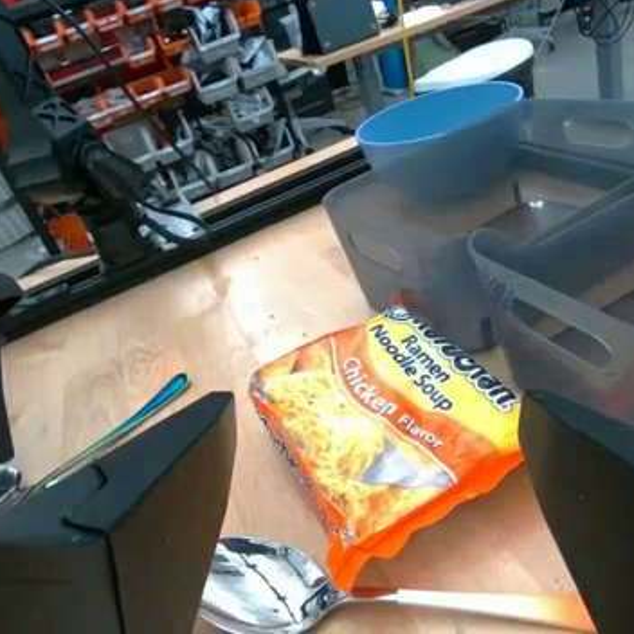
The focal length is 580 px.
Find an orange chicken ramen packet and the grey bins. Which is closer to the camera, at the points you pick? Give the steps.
Orange chicken ramen packet: at (393, 424), depth ≈ 26.2 cm
Grey bins: at (606, 319), depth ≈ 20.2 cm
Depths: 20.2 < 26.2
Closer to the camera: grey bins
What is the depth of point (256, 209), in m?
0.599
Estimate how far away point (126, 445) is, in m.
0.080
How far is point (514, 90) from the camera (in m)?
0.509
